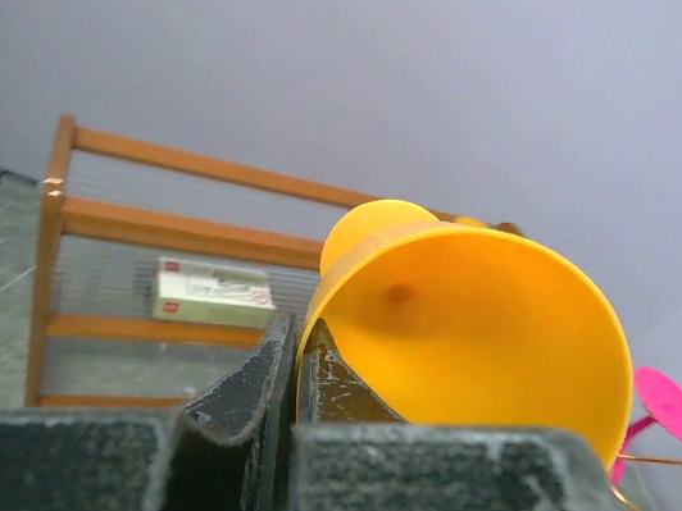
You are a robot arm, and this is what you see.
(1) Who's closer to the camera, the spot at (40,162) or the spot at (151,287)?
Solution: The spot at (151,287)
(2) Who's closer to the camera, the spot at (121,332) or the spot at (653,489)?
Solution: The spot at (121,332)
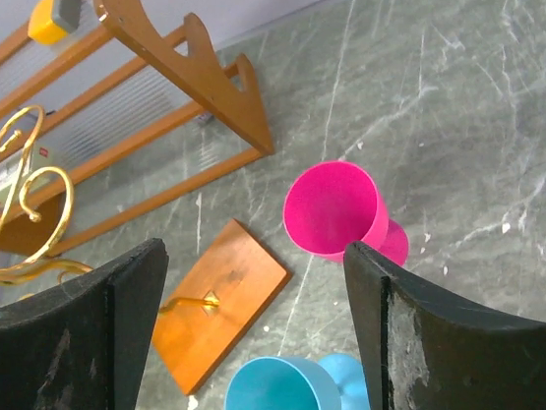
(3) Who's closer to the camera, the spot at (133,149) or the spot at (267,408)?
Solution: The spot at (267,408)
(4) Who's closer to the camera, the spot at (194,404) or the spot at (200,72)?
Solution: The spot at (200,72)
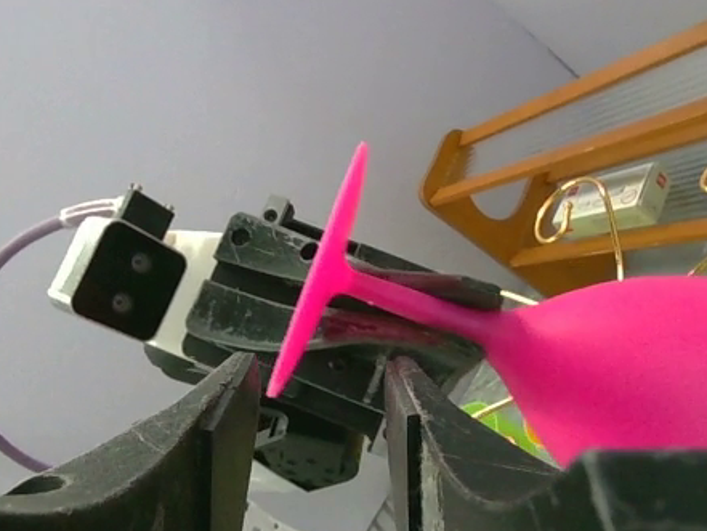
(5) Who's closer to the camera, the spot at (470,153) or the spot at (467,98)?
Solution: The spot at (470,153)
(6) Who's closer to the camera, the spot at (133,162) or the spot at (425,350)?
Solution: The spot at (425,350)
